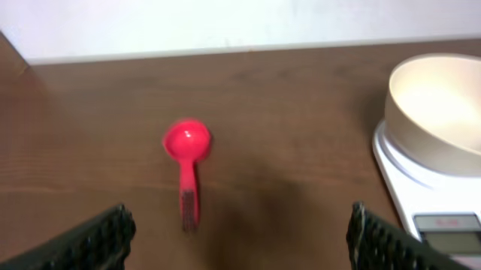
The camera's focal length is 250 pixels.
Operator: Which side of the white scale at (x=437, y=198) do I nudge, left or right, so it ends up closer to the middle of the image?
Robot: right
Operator: Which way, right or left, would I slide the gripper in a photo edit to move it away from the red scoop at (x=188, y=136)?
Robot: right
Operator: A person stands in front of the camera, facing it. Which of their hands, right or left, is nearer to the white scale at (x=437, y=198)?
Robot: left
